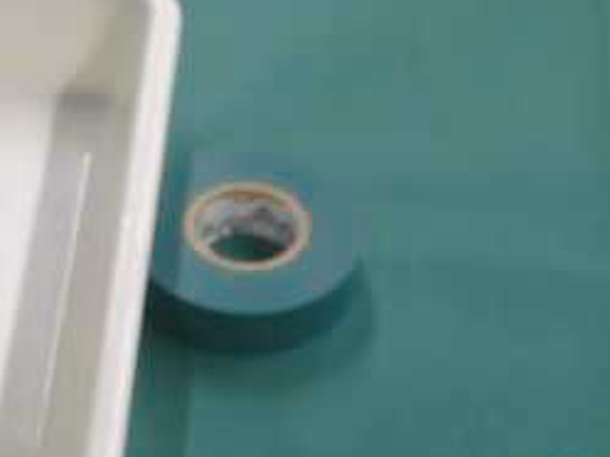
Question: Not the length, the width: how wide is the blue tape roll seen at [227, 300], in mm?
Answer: 58 mm

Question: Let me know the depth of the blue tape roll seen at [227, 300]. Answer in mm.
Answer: 449 mm

